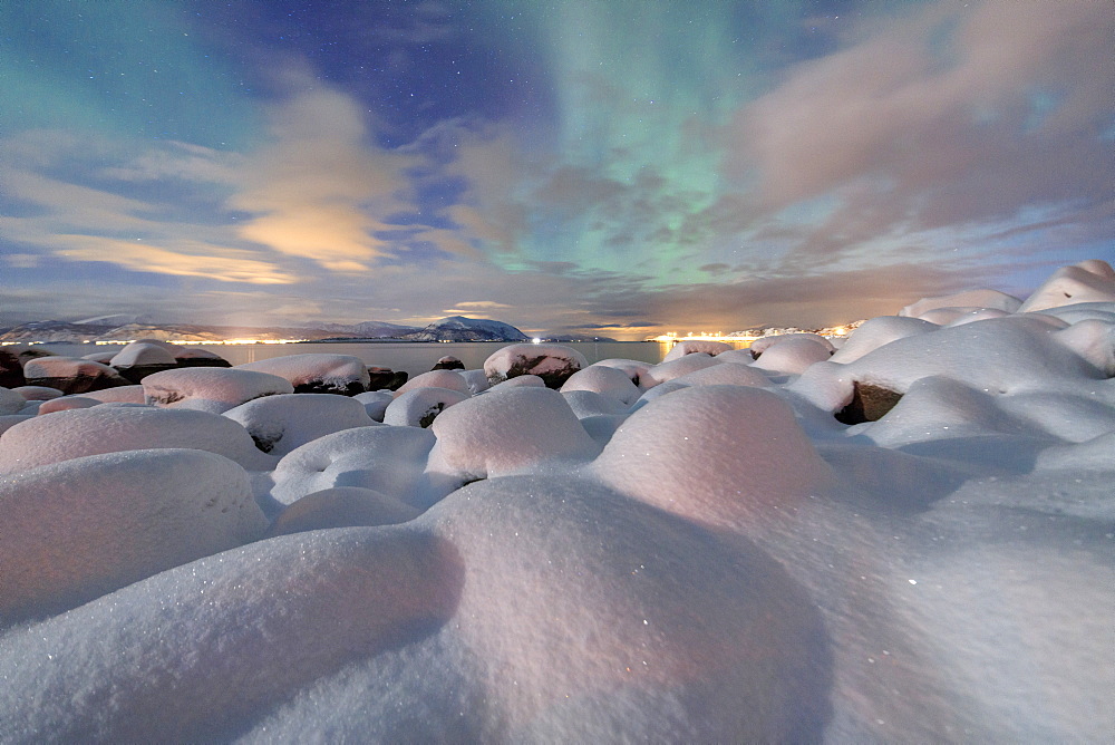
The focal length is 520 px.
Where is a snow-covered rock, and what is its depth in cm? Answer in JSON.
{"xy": [715, 455], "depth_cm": 191.5}
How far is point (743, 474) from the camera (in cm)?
189.5
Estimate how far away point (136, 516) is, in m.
1.939
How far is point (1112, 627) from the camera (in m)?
1.336
